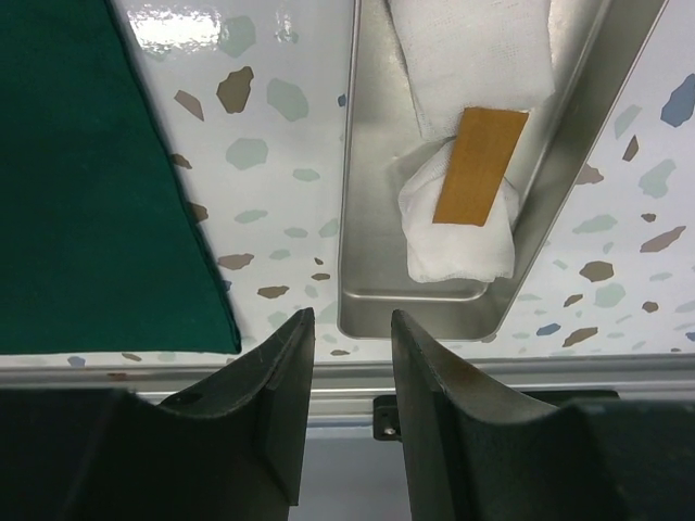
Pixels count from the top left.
Hey, which is nearer the camera, the tan strip seen at column 479, row 165 or the gauze seen at column 467, row 65? Answer: The gauze.
Is the tray seen at column 375, row 163 more distant from the camera than 90 mm? Return a boolean. Answer: True
i need the depth for the point at column 200, row 294 Answer: 246 mm.
Give me the depth of the point at column 319, row 380. Answer: 329 mm.
